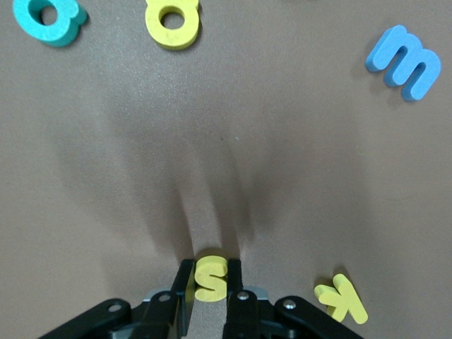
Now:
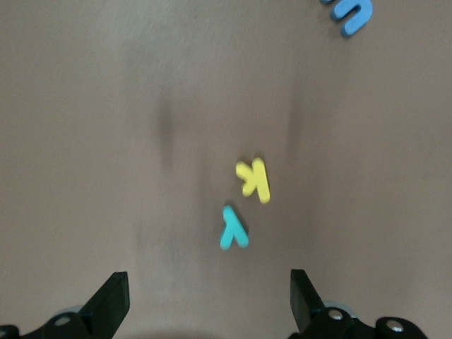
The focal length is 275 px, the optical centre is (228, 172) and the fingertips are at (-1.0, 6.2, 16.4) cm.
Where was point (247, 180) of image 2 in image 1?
[335, 305]
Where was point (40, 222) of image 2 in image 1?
out of view
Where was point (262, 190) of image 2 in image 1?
[356, 312]
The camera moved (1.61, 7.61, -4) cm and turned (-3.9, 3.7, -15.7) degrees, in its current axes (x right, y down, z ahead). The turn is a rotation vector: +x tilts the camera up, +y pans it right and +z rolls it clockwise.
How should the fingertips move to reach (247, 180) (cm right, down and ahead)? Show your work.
Match in image 1: (335, 305)
Lens distortion: small
With the camera's turn undone = (335, 305) rotated by (3.9, -3.7, 15.7) degrees = (277, 301)
Parallax in y = 301 - 180 = 121 px
Pixels from centre = 301 - 172 = 129 px
Depth = (focal length * move down - pixels from centre * move ahead) / parallax = (275 * 7.61 - 129 * (-4)) / 121 = (2092.75 - (-516)) / 121 = 2608.75 / 121 = 21.6 cm
Right of the camera = (x - centre x) * depth / focal length = (247 - 228) * 21.6 / 275 = 1.5 cm
Down from the camera = (y - centre y) * depth / focal length = (180 - 172) * 21.6 / 275 = 0.6 cm
Offset = (right, down, depth) - fingertips = (1.5, 0.6, 21.6) - (-1.0, 6.2, 16.4) = (2.5, -5.6, 5.2) cm
Would the fingertips close on that exact spot? no
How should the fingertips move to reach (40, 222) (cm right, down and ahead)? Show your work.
Match in image 1: out of view, so can't triangulate
Depth by eye ~ 21.3 cm
Right of the camera = (x - centre x) * depth / focal length = (40 - 228) * 21.3 / 275 = -14.6 cm
Down from the camera = (y - centre y) * depth / focal length = (222 - 172) * 21.3 / 275 = 3.9 cm
Offset = (right, down, depth) - fingertips = (-14.6, 3.9, 21.3) - (-1.0, 6.2, 16.4) = (-13.6, -2.3, 4.9) cm
Would the fingertips close on that exact spot? no
